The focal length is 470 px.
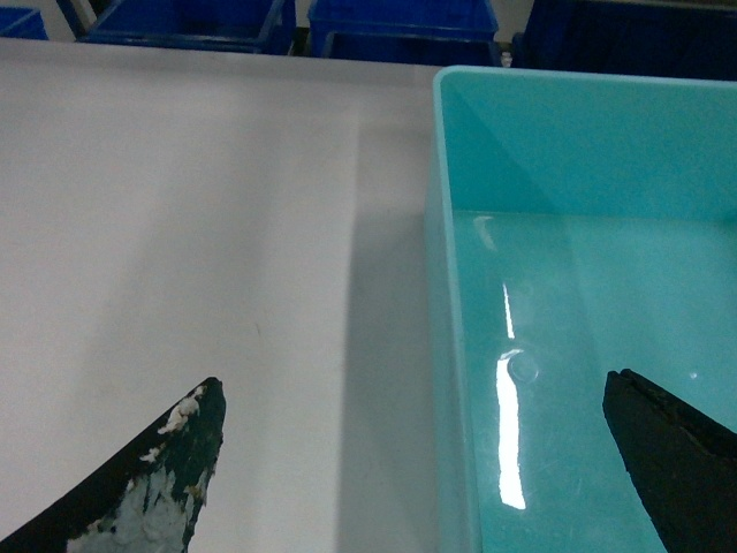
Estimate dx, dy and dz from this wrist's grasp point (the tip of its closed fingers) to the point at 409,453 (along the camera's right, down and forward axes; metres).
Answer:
(0.007, 0.058, 0.129)

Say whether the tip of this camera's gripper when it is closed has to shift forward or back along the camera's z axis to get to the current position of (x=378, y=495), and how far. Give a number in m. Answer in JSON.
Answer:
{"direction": "forward", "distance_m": 0.118}

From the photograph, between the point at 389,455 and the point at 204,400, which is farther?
the point at 389,455

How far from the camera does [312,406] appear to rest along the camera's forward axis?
23.9cm

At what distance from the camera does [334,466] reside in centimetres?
22.4

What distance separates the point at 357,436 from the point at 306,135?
0.22 m

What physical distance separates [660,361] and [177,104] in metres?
0.38

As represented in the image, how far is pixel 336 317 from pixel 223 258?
0.263 ft

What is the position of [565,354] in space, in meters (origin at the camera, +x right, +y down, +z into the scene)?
(0.107, 0.038, 0.264)

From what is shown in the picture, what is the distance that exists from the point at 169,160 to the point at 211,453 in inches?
11.28

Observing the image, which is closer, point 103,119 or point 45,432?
point 45,432

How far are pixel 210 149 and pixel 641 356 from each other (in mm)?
311

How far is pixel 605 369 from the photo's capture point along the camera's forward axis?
26.1cm

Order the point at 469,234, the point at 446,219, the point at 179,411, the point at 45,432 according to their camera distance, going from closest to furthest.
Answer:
the point at 179,411 → the point at 446,219 → the point at 45,432 → the point at 469,234

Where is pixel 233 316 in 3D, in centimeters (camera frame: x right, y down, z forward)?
(-8.1, 1.6, 26.4)

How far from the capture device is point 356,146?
0.34 m

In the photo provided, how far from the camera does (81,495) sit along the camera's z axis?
0.220 ft

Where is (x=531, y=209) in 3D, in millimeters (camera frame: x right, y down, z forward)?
(103, -53, 312)

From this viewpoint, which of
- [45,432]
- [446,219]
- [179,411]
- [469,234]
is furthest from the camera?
[469,234]

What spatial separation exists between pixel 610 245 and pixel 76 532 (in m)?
0.32

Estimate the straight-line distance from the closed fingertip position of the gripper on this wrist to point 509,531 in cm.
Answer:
15.3

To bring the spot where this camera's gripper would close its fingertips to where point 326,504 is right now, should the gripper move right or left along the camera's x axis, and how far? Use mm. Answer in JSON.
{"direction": "left", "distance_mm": 32}

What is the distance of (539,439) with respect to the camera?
237 mm

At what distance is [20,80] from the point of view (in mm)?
366

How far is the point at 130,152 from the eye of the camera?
0.33 meters

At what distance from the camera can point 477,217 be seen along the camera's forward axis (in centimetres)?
31.1
